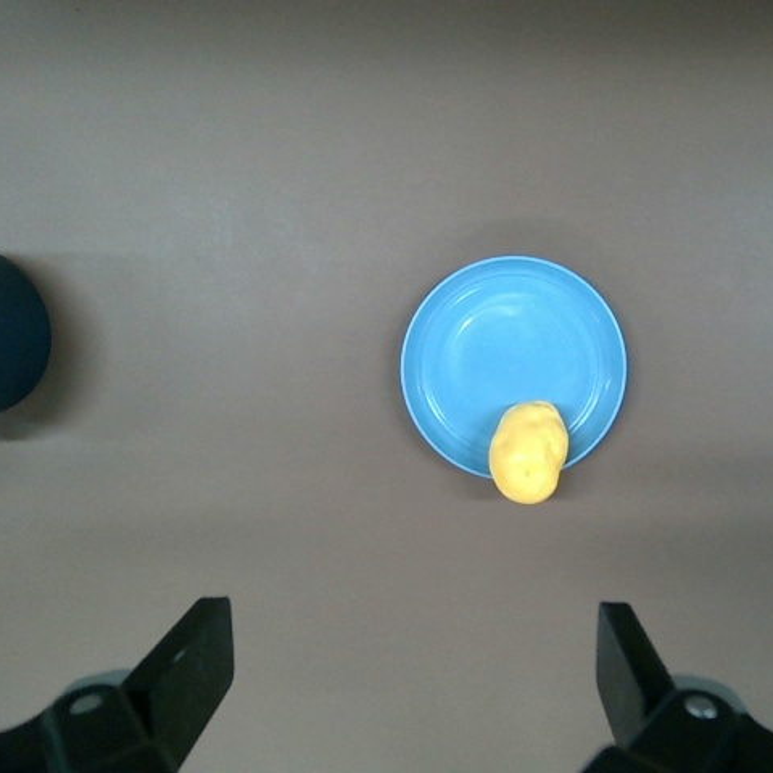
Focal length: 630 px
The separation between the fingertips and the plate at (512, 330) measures 42.5 cm.
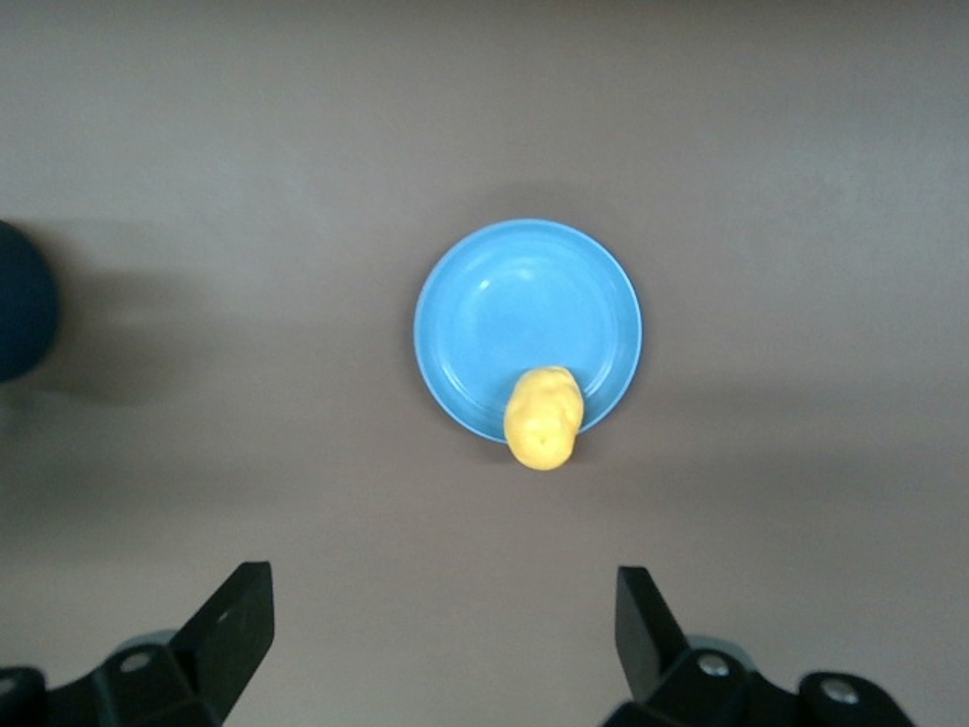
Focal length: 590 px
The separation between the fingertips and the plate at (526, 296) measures 39.0 cm.
